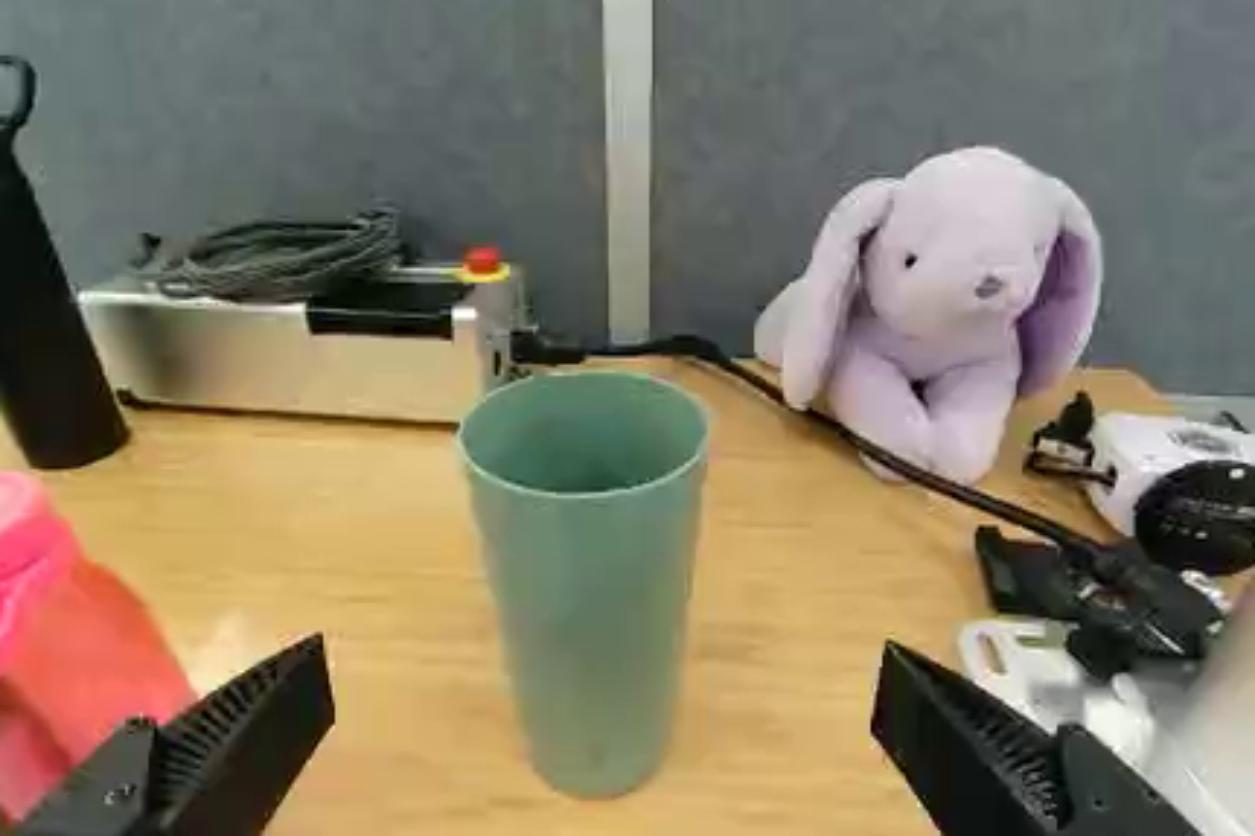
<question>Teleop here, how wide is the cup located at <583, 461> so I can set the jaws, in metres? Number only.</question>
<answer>0.068</answer>
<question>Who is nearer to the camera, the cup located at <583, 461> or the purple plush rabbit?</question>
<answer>cup</answer>
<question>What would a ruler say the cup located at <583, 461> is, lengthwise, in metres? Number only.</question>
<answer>0.171</answer>
